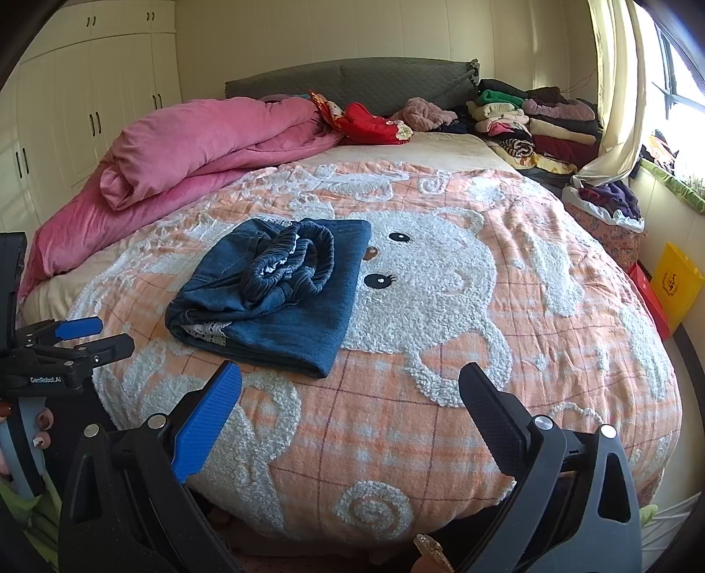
Comparing the pink duvet located at 198,146 and the red garment located at 370,124, the smaller distance from the camera belongs to the pink duvet.
The depth of the spot at pixel 145,409 minus the depth of the spot at pixel 550,450 comes out to 158 millimeters.
The spot at pixel 521,489 lies at roughly 39 millimeters from the camera.
The camera depth at the spot at pixel 480,334 is 230 millimeters.
Looking through the camera, the spot at pixel 252,148 is about 732 millimeters away.
Of the spot at pixel 216,87 and the spot at pixel 256,471, the one in front from the camera's view is the spot at pixel 256,471.
The real-world distance between the red garment located at 370,124 and the spot at pixel 256,471 is approximately 1168 millimeters.
